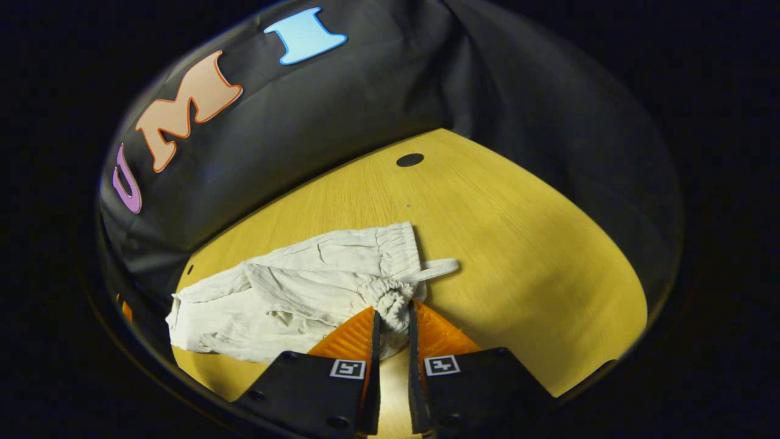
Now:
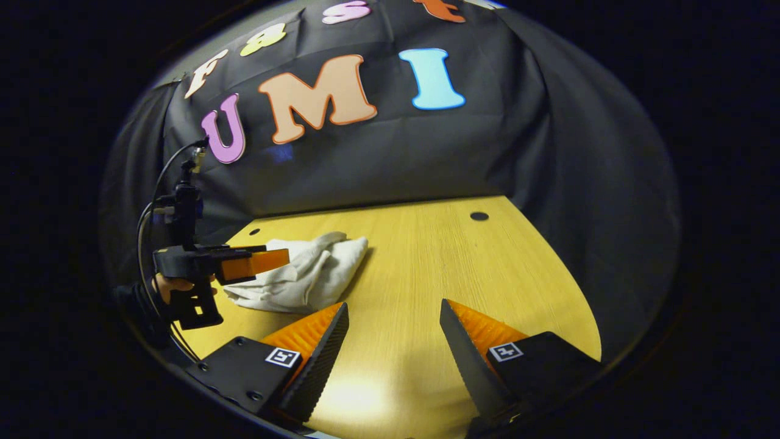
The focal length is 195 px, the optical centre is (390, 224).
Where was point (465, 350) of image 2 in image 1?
on the gripper
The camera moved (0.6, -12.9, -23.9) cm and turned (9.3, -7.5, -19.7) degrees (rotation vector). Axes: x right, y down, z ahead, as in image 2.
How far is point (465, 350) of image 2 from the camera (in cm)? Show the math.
Same point in image 1: it moves with the camera, so can't triangulate
Depth: about 8.1 cm
